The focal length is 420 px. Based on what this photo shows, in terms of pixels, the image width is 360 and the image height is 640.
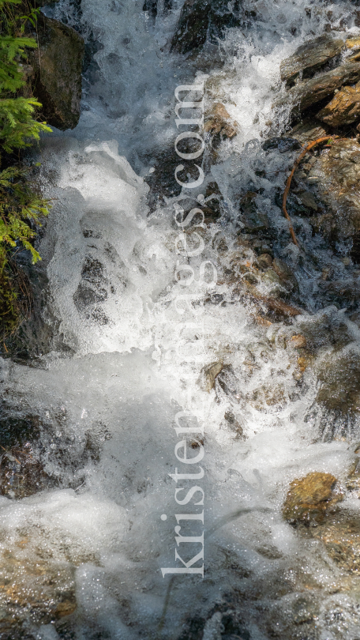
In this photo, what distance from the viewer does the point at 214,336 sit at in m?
4.34

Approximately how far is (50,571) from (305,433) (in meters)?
2.31

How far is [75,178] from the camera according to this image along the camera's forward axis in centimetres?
476

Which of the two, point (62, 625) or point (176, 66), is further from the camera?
point (176, 66)

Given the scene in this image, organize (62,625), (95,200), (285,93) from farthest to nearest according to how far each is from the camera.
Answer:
(285,93), (95,200), (62,625)

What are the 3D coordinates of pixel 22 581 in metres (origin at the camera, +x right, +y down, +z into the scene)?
(-0.99, 1.64, 2.65)

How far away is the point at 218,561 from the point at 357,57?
6.63 meters

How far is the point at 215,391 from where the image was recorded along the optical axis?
158 inches

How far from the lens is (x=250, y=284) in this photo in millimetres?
4566

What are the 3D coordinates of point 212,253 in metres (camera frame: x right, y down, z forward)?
(0.37, -0.76, 4.80)

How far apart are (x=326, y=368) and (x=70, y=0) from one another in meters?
6.41

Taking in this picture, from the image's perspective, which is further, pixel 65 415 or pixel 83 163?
pixel 83 163

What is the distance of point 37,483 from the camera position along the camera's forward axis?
326 centimetres

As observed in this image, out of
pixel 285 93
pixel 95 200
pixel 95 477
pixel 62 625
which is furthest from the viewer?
pixel 285 93

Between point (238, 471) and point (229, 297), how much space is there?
179 centimetres

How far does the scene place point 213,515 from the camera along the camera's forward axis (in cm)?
327

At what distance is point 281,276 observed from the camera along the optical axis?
4684 mm

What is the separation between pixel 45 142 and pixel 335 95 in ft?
12.9

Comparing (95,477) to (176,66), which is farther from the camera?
(176,66)

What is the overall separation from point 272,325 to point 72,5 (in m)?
5.73

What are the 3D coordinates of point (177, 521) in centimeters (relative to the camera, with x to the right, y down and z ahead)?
(-2, 153, 321)

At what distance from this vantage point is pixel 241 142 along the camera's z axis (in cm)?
581

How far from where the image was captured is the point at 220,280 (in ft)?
15.1
